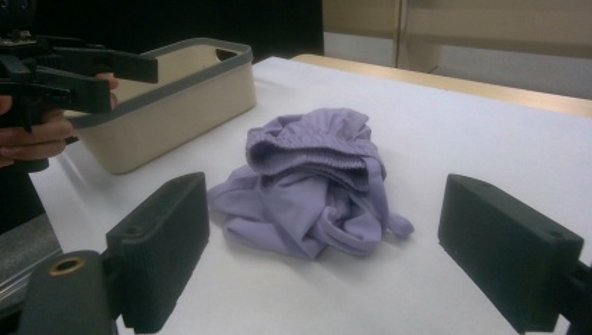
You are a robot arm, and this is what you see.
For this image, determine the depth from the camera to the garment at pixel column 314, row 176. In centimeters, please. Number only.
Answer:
25.2
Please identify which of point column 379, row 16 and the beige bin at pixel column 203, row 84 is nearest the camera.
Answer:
beige bin at pixel column 203, row 84
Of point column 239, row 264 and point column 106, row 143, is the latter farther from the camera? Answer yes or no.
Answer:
yes
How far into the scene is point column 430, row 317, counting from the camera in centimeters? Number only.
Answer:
20.6
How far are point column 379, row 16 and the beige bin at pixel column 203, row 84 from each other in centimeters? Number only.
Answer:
99.2
